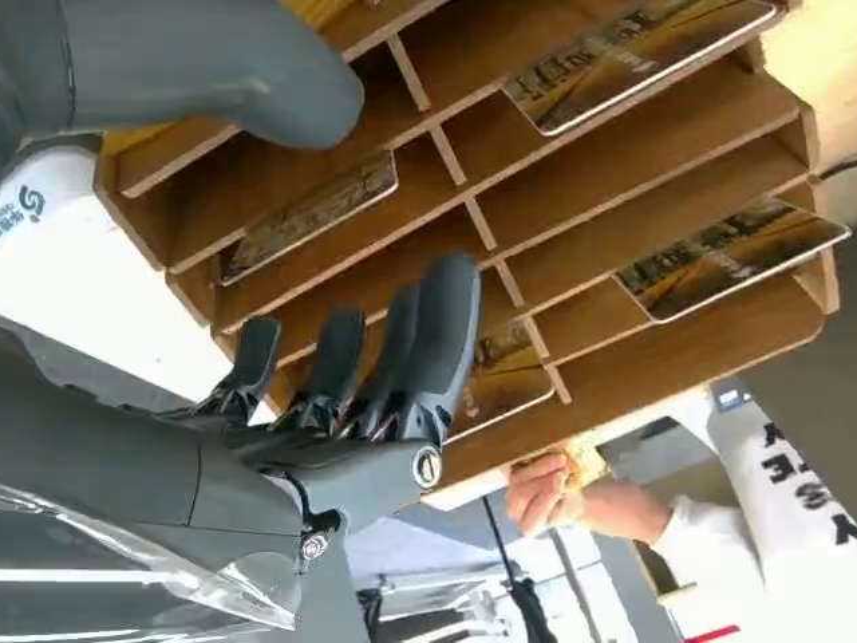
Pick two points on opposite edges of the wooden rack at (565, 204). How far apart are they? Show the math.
Real span ≈ 20.3 cm
Edges: (210, 325), (783, 88)
Span in pixels = √((783 - 210)² + (325 - 88)²) = 620 px
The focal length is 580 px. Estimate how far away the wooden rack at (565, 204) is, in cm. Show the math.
Distance = focal length × real span / span in pixels = 580 × 20.3 / 620 = 19.0 cm
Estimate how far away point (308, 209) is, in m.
0.18
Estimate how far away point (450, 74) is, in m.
0.18
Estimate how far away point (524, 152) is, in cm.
18.4
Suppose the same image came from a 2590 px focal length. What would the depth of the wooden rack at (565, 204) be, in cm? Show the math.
Distance = focal length × real span / span in pixels = 2590 × 20.3 / 620 = 84.8 cm
